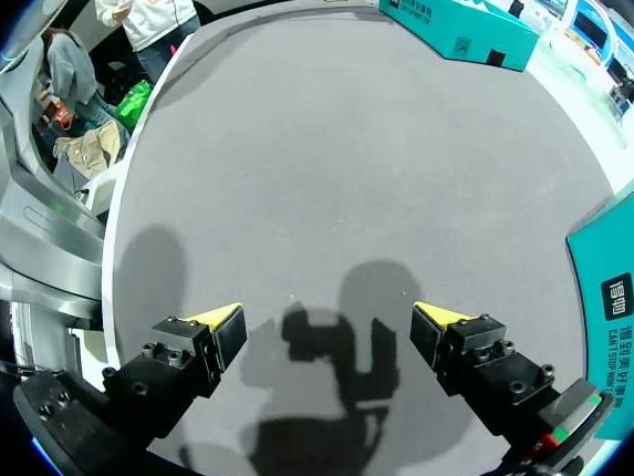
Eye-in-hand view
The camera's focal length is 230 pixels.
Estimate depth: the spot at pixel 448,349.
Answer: approximately 71 millimetres
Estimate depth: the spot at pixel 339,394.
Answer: approximately 171 millimetres
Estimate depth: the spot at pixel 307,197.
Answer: approximately 235 millimetres
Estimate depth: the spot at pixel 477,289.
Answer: approximately 185 millimetres
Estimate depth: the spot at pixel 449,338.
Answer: approximately 71 millimetres
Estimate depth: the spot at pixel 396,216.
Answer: approximately 219 millimetres
